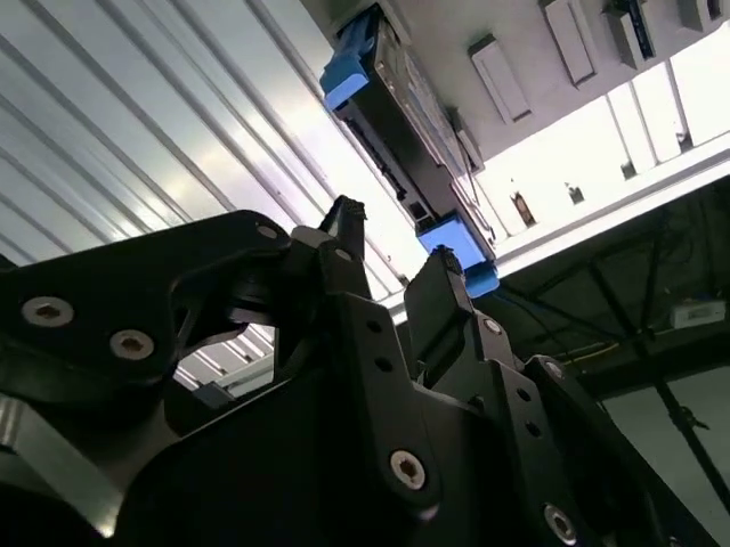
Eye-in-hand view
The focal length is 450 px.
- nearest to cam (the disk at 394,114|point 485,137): the disk at 394,114
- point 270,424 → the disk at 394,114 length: 130 mm
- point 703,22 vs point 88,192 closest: point 703,22
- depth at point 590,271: 1306 mm
